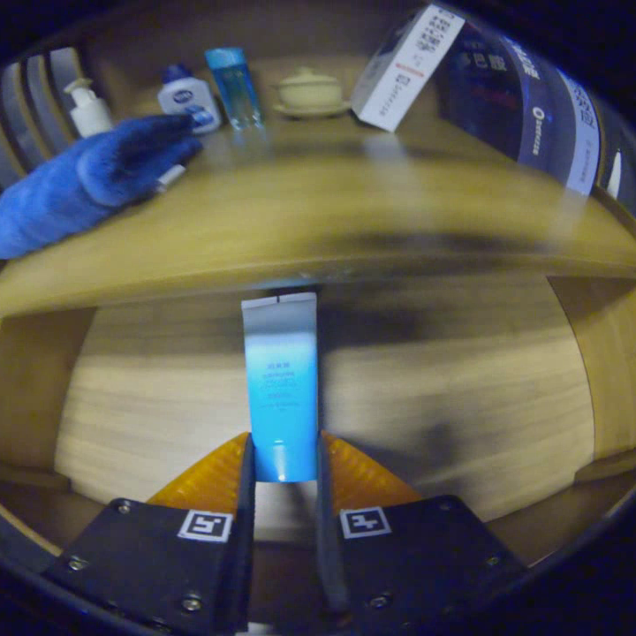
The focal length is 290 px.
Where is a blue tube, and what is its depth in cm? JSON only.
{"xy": [282, 365], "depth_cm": 14.6}
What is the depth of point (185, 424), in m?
0.195
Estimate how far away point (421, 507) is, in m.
0.062
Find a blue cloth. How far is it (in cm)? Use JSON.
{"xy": [101, 175], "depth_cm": 11.0}
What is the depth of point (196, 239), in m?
0.120
